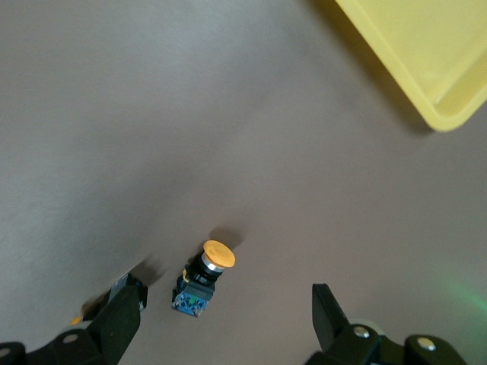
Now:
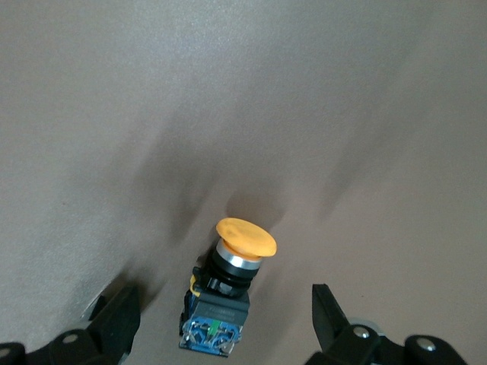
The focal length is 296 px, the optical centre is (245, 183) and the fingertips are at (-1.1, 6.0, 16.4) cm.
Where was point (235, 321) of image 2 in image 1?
[205, 298]
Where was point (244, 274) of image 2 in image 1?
[214, 274]
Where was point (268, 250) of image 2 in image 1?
[229, 263]
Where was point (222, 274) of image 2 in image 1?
[202, 272]
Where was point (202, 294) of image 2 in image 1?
[189, 281]
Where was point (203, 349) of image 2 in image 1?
[184, 310]
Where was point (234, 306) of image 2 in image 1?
[206, 290]
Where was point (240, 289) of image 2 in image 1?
[211, 281]
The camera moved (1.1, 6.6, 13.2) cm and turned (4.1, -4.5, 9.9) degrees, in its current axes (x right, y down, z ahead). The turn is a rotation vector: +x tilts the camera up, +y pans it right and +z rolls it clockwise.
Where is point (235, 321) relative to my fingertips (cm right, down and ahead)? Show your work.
Match in image 1: (205, 298)
Lens distortion: small
With the camera's turn undone = (205, 298) rotated by (-4.1, 4.5, -9.9) degrees = (250, 326)
Shift in x = 250 − 235 = 15 px
Pixels from centre = 250 − 245 = 5 px
Depth = (focal length × move right − pixels from centre × move ahead) ÷ shift = (296 × 1.1 − 5 × 13.2) ÷ 15 = (325.6 − 66) ÷ 15 = 259.6 ÷ 15 = 17.3 cm
Right of the camera = (x − centre x) × depth ÷ focal length = (235 − 245) × 17.3 ÷ 296 = -0.6 cm
Down from the camera = (y − centre y) × depth ÷ focal length = (321 − 183) × 17.3 ÷ 296 = 8.1 cm
Offset = (right, down, depth) − fingertips = (-0.6, 8.1, 17.3) − (-1.1, 6.0, 16.4) = (0.5, 2.1, 0.9) cm
Would the fingertips close on that exact spot? no
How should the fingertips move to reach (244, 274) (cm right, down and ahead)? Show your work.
Match in image 1: (214, 274)
Lens distortion: small
With the camera's turn undone = (214, 274) rotated by (-4.1, 4.5, -9.9) degrees = (255, 299)
Shift in y = 299 − 274 = 25 px
Pixels from centre = 299 − 183 = 116 px
Depth = (focal length × move down − pixels from centre × move ahead) ÷ shift = (296 × 6.6 − 116 × 13.2) ÷ 25 = (1953.6 − 1531.2) ÷ 25 = 422.4 ÷ 25 = 16.9 cm
Right of the camera = (x − centre x) × depth ÷ focal length = (244 − 245) × 16.9 ÷ 296 = -0.1 cm
Down from the camera = (y − centre y) × depth ÷ focal length = (274 − 183) × 16.9 ÷ 296 = 5.2 cm
Offset = (right, down, depth) − fingertips = (-0.1, 5.2, 16.9) − (-1.1, 6.0, 16.4) = (1.0, -0.8, 0.5) cm
Would the fingertips close on that exact spot? yes
